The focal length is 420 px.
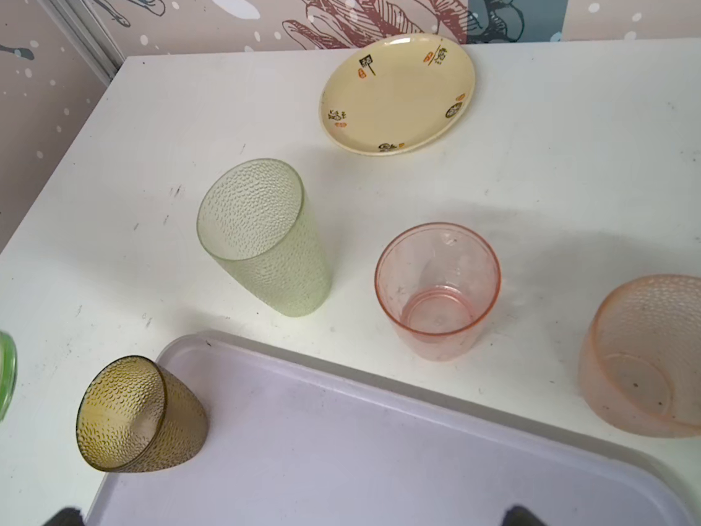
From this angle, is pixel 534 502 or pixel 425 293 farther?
pixel 425 293

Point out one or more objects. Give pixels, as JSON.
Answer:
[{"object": "peach glass", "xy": [685, 354]}]

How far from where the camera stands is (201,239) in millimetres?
274

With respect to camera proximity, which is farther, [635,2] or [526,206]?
[635,2]

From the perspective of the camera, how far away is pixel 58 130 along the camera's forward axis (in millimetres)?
608

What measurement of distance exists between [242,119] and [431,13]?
23.1 cm

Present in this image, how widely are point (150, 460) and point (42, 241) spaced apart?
14.87 inches

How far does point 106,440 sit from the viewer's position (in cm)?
27.8

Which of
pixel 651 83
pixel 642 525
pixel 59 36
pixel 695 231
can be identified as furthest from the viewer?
pixel 59 36

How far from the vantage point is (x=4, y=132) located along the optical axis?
1.757 ft

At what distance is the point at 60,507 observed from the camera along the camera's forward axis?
12.51 inches

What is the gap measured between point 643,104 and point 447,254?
22.1 centimetres

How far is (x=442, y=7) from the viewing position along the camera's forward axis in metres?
0.466

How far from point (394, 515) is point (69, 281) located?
413mm

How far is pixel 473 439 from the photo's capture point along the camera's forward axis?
0.946 ft

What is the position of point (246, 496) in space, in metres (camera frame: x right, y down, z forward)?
(-0.079, 0.164, 0.295)

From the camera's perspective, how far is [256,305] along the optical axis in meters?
0.374

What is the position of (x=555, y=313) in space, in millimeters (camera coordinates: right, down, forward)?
(143, 35, 321)
